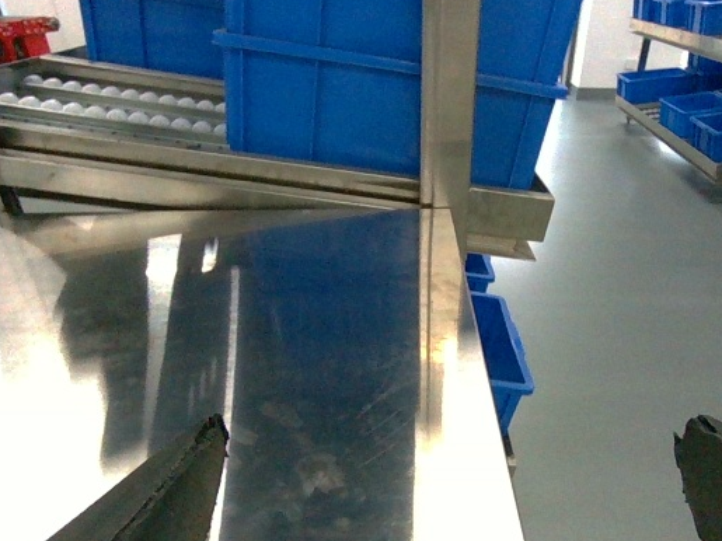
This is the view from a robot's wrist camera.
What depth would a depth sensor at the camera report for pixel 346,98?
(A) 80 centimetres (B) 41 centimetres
A

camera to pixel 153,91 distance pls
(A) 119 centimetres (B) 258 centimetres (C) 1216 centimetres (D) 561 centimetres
A

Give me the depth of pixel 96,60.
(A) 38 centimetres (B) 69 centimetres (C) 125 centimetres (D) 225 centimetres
C

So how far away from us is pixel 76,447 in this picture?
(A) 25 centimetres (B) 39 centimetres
B

